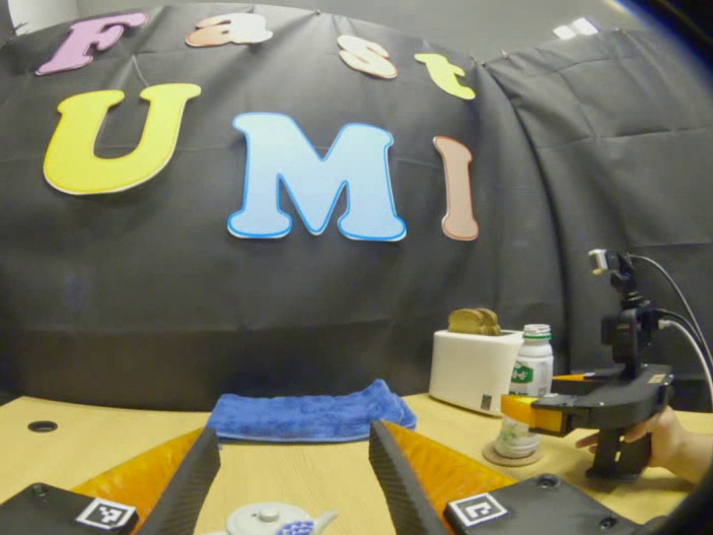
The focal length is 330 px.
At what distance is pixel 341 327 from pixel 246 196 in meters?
0.346

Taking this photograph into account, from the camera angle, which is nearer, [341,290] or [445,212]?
[341,290]

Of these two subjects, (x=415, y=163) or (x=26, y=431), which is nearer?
(x=26, y=431)

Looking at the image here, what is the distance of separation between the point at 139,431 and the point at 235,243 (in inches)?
17.10

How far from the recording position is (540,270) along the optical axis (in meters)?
0.898

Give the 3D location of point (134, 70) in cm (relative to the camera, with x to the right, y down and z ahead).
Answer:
(-49.9, -58.4, 51.9)

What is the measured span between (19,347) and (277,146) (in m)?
0.733

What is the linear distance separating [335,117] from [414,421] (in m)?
0.750

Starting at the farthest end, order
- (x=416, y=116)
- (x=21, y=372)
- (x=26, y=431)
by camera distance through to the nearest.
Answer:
(x=416, y=116) > (x=21, y=372) > (x=26, y=431)

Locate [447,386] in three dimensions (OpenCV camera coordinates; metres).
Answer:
(0.204, 0.275, 0.626)

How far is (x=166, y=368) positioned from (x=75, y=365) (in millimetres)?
199

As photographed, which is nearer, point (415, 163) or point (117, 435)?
point (117, 435)

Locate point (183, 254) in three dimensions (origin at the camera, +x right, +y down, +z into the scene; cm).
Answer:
(-31.0, -3.1, 52.5)

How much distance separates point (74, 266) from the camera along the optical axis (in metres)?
0.430

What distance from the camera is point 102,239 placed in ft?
1.512

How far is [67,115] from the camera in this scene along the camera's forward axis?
1.411 ft

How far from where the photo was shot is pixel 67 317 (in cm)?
41.4

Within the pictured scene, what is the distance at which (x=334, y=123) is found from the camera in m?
0.698

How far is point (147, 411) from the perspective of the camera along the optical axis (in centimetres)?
48.3

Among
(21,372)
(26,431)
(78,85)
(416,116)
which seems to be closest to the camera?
(26,431)

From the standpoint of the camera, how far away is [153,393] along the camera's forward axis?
0.490m

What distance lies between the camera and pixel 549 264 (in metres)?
0.924

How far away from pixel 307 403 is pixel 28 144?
89.4 cm
